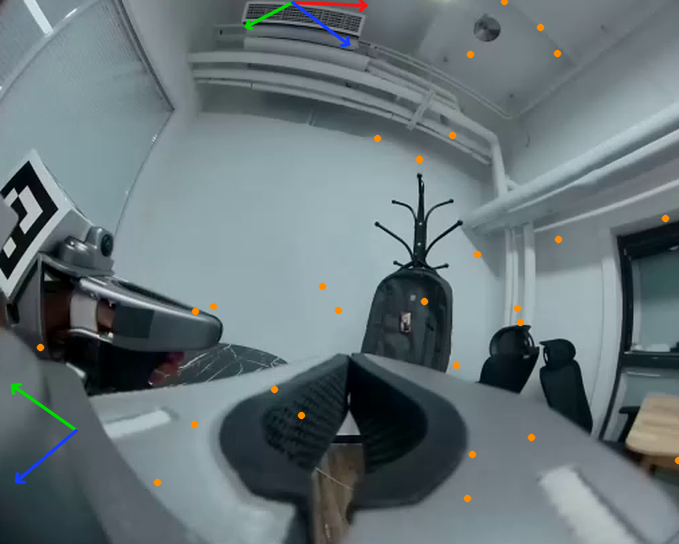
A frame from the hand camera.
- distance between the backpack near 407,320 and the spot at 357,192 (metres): 1.19
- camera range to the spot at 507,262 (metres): 1.43
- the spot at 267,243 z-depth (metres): 1.41
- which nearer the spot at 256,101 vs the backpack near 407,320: backpack near 407,320
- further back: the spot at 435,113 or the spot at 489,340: spot at 489,340
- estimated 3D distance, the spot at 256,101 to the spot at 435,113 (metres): 1.68
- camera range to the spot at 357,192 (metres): 1.56
